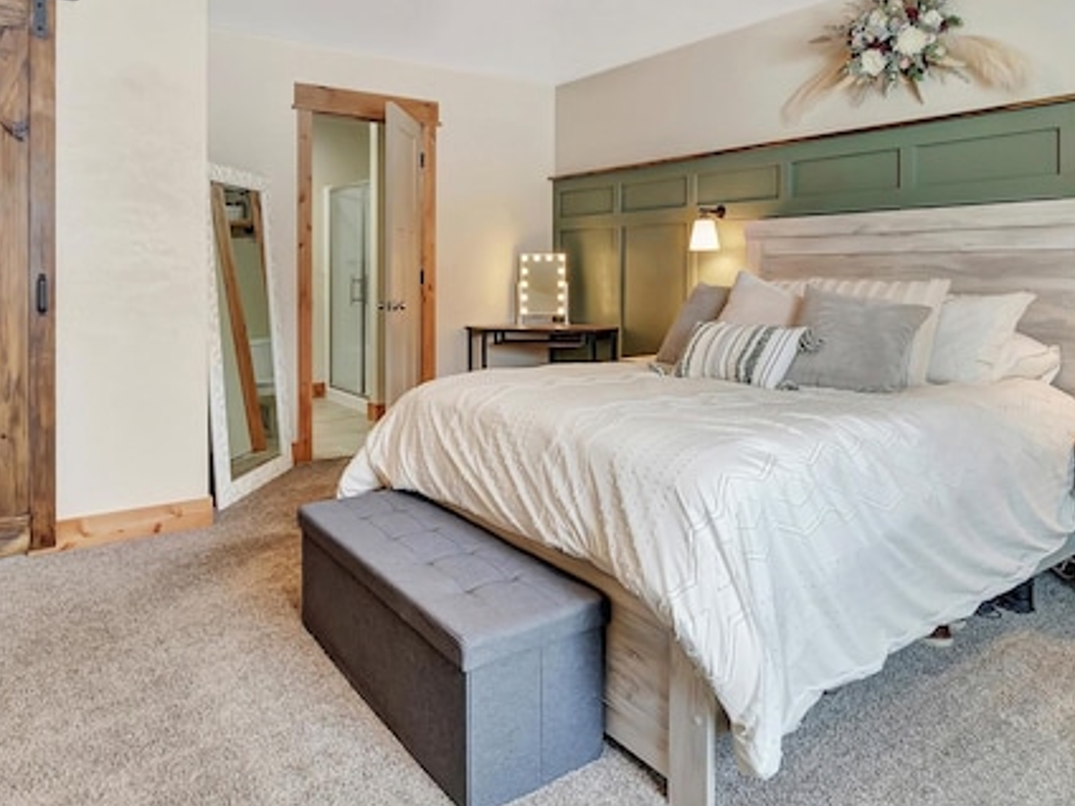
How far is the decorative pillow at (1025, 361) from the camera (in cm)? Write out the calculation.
Edges: (1001, 359), (1061, 359)
Real span: about 22.9 cm
Span in pixels = 1061 - 1001 = 60 px
Focal length: about 780 px
Distance from the camera = focal length * real span / span in pixels = 780 * 22.9 / 60 = 297.7 cm
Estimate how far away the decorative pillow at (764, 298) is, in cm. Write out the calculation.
Edges: (726, 300), (799, 300)
Real span: about 31.9 cm
Span in pixels = 799 - 726 = 73 px
Distance from the camera = focal length * real span / span in pixels = 780 * 31.9 / 73 = 340.8 cm
